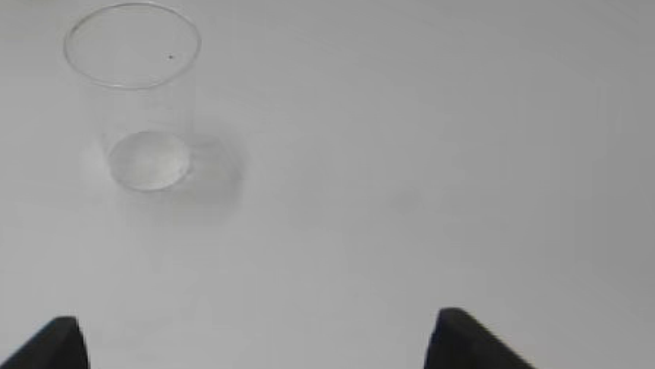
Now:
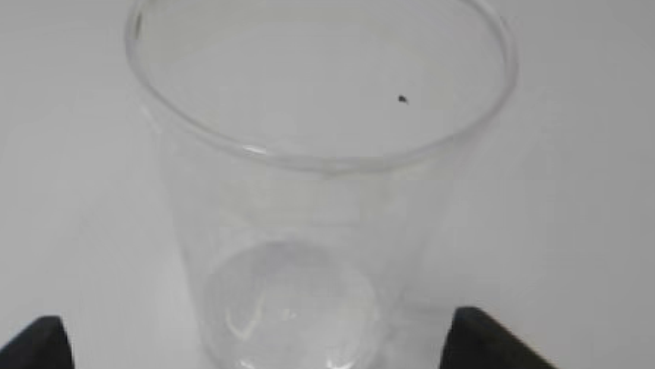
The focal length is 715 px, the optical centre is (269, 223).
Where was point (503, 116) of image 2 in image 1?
[228, 52]
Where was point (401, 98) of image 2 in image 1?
[169, 58]
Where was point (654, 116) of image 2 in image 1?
[298, 36]
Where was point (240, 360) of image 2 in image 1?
[133, 179]
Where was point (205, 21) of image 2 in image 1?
[84, 45]
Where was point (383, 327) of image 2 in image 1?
[190, 156]
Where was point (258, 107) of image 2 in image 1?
[111, 74]
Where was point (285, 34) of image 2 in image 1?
[116, 42]
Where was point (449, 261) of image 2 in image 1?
[213, 124]
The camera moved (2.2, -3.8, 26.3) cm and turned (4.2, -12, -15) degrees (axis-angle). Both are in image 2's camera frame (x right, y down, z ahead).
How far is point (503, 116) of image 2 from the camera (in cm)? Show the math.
In image 1: (228, 52)
Lens distortion: small
Without the rotation = (228, 52) rotated by (-4.2, 12, 15) degrees = (416, 119)
Shift in x = 416 - 503 = -87 px
Pixels from centre = 416 - 269 = 147 px
Depth = (focal length * move right - pixels from centre * move ahead) / shift = (715 * 2.2 - 147 * 26.3) / (-87) = (1573 - 3866.1) / (-87) = -2293.1 / (-87) = 26.4 cm
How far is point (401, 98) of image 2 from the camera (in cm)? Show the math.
In image 1: (169, 58)
Lens distortion: small
Without the rotation = (169, 58) rotated by (-4.2, 12, 15) degrees = (357, 112)
Shift in x = 357 - 401 = -44 px
Pixels from centre = 357 - 269 = 88 px
Depth = (focal length * move right - pixels from centre * move ahead) / shift = (715 * 2.2 - 88 * 26.3) / (-44) = (1573 - 2314.4) / (-44) = -741.4 / (-44) = 16.8 cm
